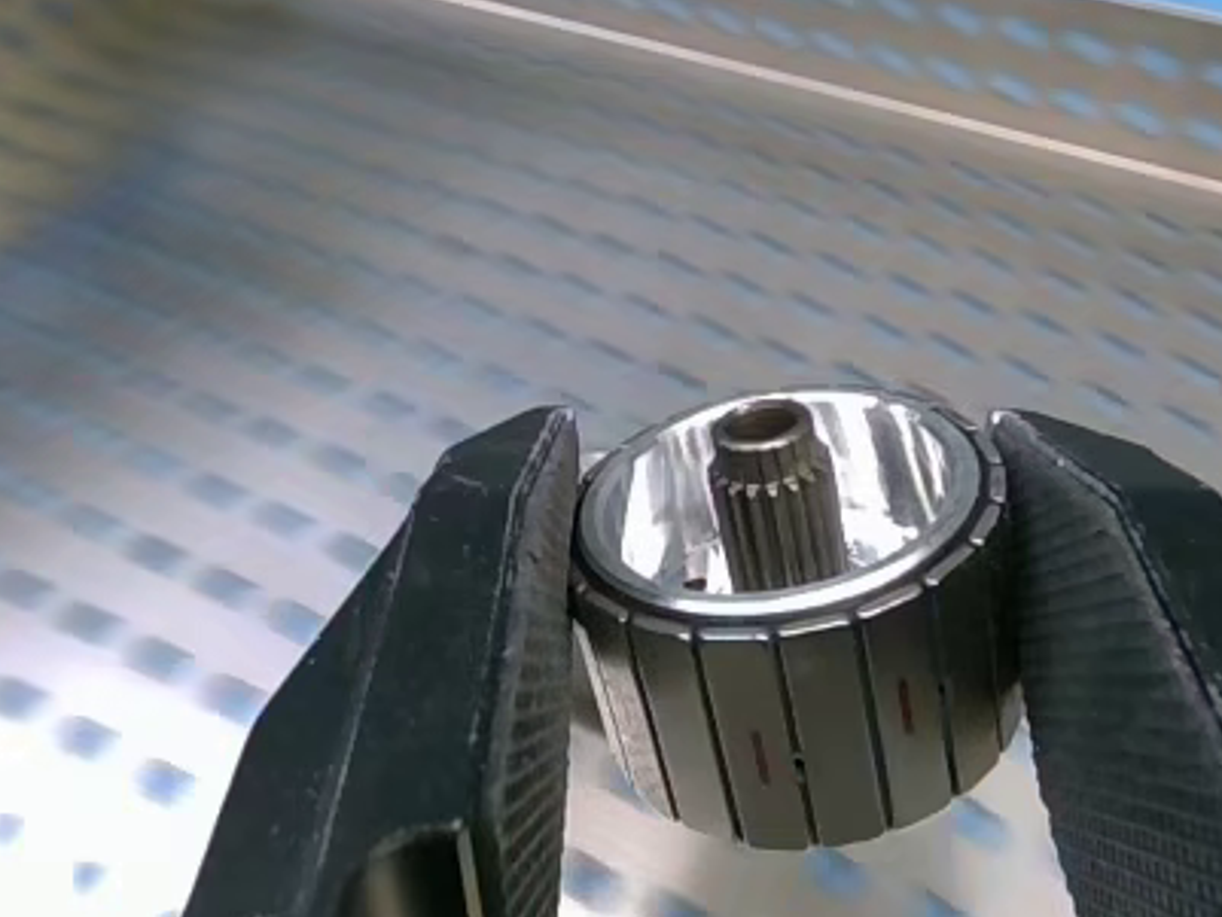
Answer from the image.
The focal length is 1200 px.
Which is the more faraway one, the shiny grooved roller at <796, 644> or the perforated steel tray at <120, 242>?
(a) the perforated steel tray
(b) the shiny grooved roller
a
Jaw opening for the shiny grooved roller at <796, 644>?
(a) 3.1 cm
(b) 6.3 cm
a
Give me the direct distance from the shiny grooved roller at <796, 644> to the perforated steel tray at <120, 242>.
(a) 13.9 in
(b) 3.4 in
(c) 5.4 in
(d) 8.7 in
d
